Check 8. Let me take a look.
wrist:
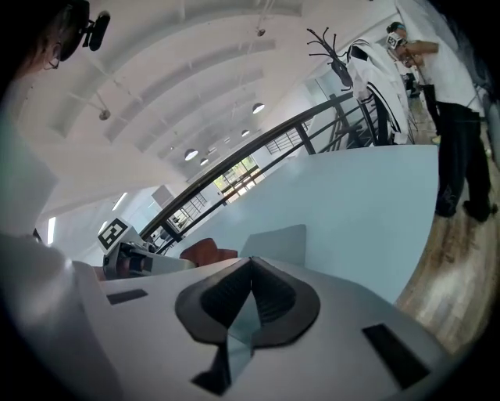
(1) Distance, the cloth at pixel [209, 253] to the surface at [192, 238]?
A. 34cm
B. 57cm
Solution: B
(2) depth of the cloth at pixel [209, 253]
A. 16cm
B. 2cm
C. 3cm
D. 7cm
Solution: A
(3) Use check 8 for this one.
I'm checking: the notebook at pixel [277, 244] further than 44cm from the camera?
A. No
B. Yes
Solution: A
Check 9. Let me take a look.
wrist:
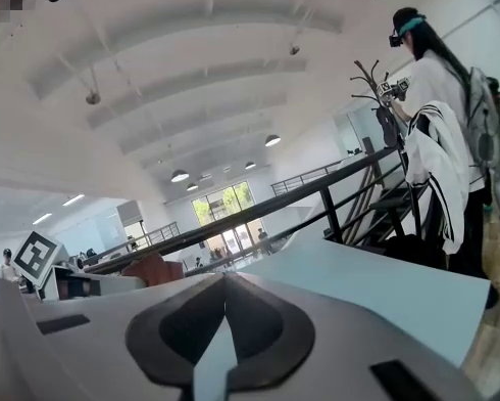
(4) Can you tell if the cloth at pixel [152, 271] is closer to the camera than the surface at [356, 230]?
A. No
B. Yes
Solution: B
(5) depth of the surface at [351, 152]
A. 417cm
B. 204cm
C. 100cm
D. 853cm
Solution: A
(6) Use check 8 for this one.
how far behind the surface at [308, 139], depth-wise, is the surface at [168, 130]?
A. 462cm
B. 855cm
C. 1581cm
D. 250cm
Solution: D
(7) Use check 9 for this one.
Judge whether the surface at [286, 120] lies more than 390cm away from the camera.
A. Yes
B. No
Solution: A
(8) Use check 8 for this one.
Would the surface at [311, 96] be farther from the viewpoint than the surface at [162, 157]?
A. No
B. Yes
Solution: A
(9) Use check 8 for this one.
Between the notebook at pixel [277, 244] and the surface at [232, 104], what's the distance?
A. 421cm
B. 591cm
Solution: B
